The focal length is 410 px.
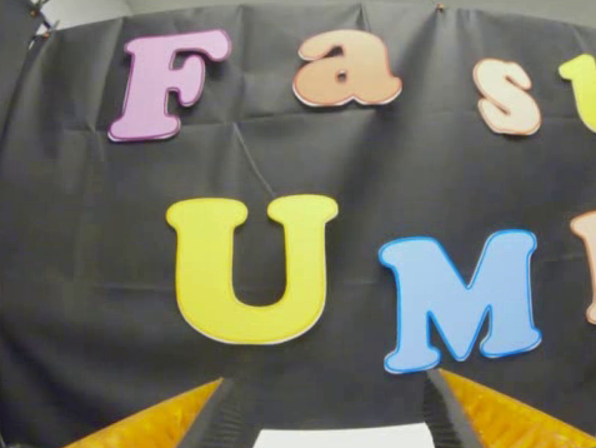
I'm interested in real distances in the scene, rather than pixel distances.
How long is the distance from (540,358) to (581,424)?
26.1 centimetres

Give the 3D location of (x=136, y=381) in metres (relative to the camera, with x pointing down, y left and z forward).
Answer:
(0.356, 0.322, 0.694)

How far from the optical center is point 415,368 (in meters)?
0.725

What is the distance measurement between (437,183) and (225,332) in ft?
1.825

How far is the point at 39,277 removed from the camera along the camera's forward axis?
0.736 meters

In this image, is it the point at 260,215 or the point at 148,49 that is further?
the point at 148,49

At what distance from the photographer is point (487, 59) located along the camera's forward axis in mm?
893

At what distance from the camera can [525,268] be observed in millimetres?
759

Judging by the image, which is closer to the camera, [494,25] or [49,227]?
[49,227]

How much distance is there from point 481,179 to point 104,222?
0.834 m

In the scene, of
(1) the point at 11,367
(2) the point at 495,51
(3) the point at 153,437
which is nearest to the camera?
(3) the point at 153,437

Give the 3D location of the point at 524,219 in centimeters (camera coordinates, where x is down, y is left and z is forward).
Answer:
(-0.4, -50.1, 78.8)

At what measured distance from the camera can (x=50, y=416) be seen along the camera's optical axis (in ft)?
2.166

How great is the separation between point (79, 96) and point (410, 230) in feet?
2.966

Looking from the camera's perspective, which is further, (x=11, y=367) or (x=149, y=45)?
(x=149, y=45)

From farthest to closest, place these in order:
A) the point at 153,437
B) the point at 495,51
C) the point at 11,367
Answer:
the point at 495,51
the point at 11,367
the point at 153,437

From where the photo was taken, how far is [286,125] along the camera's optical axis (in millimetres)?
871

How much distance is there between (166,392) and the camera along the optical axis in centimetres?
69.1

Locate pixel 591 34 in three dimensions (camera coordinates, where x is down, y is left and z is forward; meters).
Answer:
(-0.702, -0.970, 0.916)

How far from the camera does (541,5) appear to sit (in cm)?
193.0

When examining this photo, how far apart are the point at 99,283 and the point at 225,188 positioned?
1.162 feet

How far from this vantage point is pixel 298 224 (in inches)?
31.54

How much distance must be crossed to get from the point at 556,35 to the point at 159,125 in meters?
1.201
